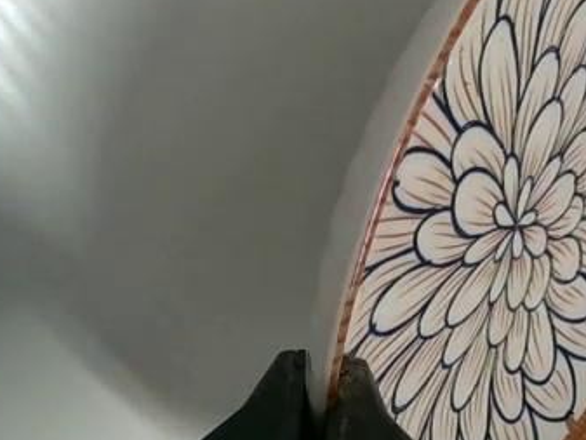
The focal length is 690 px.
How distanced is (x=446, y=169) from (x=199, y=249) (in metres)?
0.07

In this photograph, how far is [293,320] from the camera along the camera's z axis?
0.707ft

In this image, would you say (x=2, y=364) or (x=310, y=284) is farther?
(x=310, y=284)

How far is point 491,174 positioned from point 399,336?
0.05m

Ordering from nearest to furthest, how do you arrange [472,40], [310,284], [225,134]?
[472,40], [225,134], [310,284]

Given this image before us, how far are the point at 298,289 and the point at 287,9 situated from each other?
8.2 cm

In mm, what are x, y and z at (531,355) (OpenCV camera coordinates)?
(81, 46, 222)

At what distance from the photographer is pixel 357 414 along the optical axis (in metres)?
0.10

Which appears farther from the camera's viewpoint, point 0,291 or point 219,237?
point 219,237

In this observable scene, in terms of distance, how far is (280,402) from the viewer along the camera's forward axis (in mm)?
109

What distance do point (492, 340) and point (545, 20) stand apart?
0.10 metres

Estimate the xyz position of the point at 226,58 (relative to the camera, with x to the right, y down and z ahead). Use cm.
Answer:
(-1.5, -3.8, 17.0)

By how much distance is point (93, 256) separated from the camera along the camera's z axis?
0.552 feet

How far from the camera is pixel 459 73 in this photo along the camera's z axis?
0.487 feet

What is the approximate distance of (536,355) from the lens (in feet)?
0.73

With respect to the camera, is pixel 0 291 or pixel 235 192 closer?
pixel 0 291

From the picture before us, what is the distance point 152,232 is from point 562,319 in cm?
14.1

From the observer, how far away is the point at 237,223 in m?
0.19

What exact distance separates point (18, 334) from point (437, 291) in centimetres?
10.4

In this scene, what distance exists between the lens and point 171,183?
174mm

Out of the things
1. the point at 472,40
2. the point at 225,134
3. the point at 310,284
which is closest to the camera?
the point at 472,40

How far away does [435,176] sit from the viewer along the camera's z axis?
15.9 cm

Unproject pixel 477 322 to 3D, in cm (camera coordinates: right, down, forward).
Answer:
(5.5, 3.0, 19.7)
